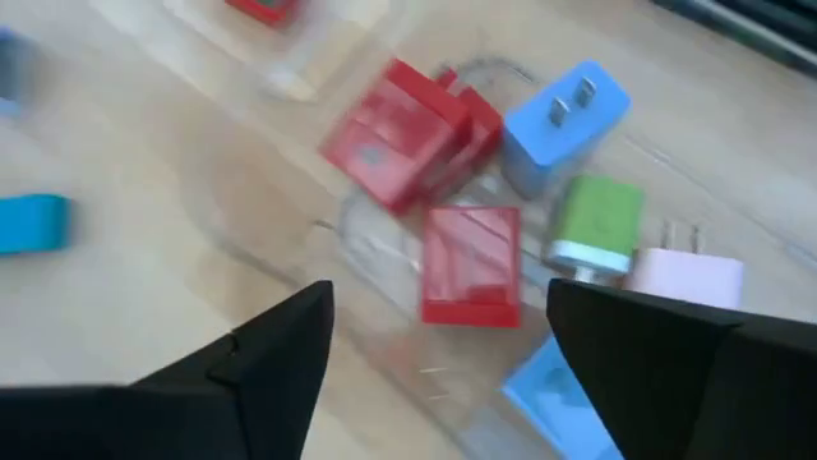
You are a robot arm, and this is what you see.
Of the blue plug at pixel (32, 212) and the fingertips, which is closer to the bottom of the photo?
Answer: The fingertips
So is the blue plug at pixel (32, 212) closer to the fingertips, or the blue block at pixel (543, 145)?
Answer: The blue block
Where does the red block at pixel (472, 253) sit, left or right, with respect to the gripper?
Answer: Right
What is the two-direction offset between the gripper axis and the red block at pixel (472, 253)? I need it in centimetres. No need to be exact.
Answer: Right 2 centimetres, then down 2 centimetres
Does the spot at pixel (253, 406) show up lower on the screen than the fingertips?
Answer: Yes
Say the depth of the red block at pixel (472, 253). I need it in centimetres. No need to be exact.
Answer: 19 centimetres
